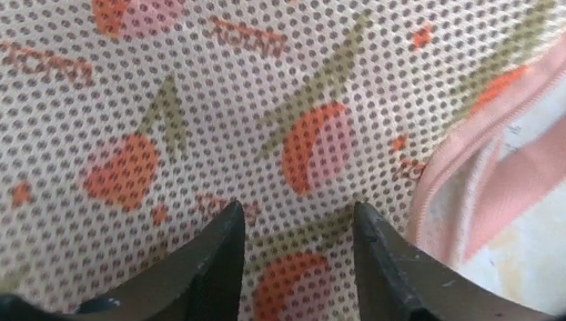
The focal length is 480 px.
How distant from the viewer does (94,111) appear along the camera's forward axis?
124mm

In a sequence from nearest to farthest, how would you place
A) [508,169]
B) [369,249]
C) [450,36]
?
[369,249] → [450,36] → [508,169]

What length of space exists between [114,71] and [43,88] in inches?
0.68

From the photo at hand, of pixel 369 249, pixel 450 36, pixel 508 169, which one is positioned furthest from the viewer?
pixel 508 169

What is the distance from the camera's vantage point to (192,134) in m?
0.13

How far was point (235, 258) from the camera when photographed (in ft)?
0.39

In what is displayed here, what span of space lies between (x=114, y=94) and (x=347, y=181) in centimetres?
6.8

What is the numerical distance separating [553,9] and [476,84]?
2.9cm

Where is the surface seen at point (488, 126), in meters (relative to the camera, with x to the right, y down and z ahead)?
(0.063, -0.011, 0.145)

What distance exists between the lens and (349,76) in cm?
13.4

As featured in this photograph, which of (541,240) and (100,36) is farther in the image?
(541,240)

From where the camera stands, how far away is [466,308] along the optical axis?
0.229 ft

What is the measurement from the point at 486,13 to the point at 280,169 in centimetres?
7.2

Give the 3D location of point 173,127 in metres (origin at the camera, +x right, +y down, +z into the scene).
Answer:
(-0.030, -0.009, 0.131)

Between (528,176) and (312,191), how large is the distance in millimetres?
92

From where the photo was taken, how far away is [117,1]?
12.1 cm

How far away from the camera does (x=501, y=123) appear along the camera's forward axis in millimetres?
146

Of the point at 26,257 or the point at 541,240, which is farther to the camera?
the point at 541,240

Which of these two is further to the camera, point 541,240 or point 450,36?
point 541,240

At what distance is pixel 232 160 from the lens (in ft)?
0.44

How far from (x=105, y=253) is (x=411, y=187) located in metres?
0.09

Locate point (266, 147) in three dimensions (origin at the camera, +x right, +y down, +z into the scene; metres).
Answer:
(-0.004, -0.004, 0.135)

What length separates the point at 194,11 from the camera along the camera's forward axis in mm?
125
